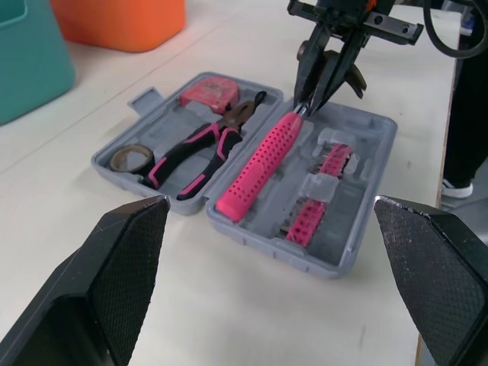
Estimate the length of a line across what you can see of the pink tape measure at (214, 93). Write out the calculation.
Actual size: about 6.3 cm
Edges: (188, 88), (238, 99)
Apparent size = sqrt((238 - 188)^2 + (99 - 88)^2) = 51 px
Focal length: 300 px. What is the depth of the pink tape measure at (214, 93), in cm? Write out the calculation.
Depth = focal length * actual size / apparent size = 300 * 6.3 / 51 = 37.1 cm
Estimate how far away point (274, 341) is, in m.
0.192
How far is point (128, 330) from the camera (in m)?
0.070
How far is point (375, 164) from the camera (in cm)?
27.5
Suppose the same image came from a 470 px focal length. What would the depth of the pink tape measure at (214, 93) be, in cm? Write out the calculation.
Depth = focal length * actual size / apparent size = 470 * 6.3 / 51 = 58.1 cm
